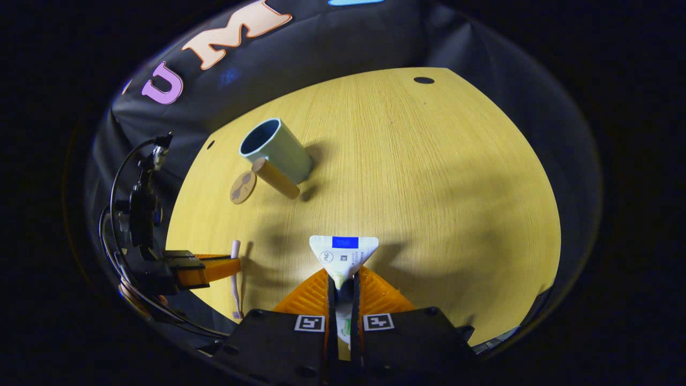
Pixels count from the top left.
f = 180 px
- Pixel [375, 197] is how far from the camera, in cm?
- 22.0 centimetres
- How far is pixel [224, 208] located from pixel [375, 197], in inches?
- 12.9 inches
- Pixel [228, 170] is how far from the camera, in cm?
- 38.9 centimetres
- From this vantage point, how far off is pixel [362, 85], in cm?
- 36.7 centimetres
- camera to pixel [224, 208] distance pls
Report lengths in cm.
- 32.5 centimetres
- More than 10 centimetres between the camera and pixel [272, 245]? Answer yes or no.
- Yes
